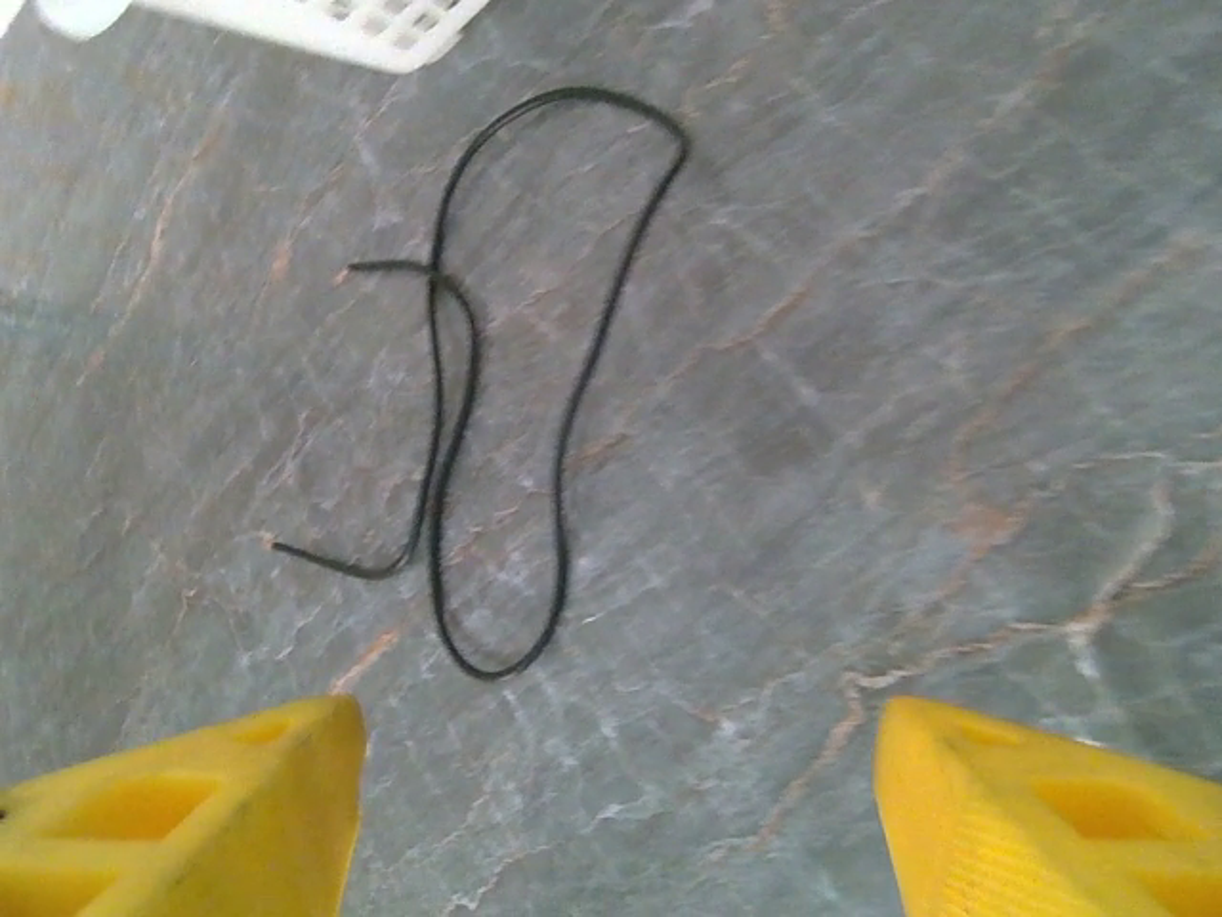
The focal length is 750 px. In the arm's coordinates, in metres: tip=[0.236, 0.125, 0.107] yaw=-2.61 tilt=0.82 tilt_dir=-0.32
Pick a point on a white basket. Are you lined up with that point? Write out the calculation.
White basket: pixel (396, 37)
Going straight down, the gripper lands at: (859, 651)
Gap right in the picture ≈ -0.145 m
Gap up in the picture ≈ 0.200 m
Picture right, in the arm's axes = (cos(yaw), sin(yaw)) = (cos(-2.61), sin(-2.61)) = (-0.862, -0.507)
Picture up, in the arm's axes = (-sin(yaw), cos(yaw)) = (0.507, -0.862)
Move = gap right × picture right + gap up × picture up = -0.145 × (-0.862, -0.507) + 0.200 × (0.507, -0.862) = (0.226, -0.099) m
New position = tip + move = (0.236, 0.125) + (0.226, -0.099) = (0.462, 0.026) m
Distance to move = √(0.226² + (-0.099)²) = 0.247 m
Lined up (within 0.02 m)? 0.247 ≥ 0.02, so no
